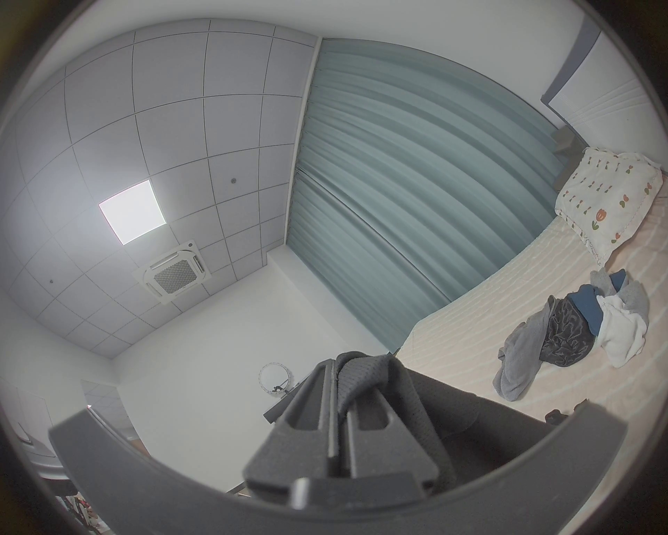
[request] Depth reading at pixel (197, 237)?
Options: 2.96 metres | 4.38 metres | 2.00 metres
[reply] 2.00 metres
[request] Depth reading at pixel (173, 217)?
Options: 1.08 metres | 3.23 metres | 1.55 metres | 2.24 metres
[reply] 1.55 metres
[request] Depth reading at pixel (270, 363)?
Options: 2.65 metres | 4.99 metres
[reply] 2.65 metres
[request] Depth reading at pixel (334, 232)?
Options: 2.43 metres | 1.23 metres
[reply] 2.43 metres
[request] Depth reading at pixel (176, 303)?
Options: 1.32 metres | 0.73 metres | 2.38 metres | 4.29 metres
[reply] 2.38 metres
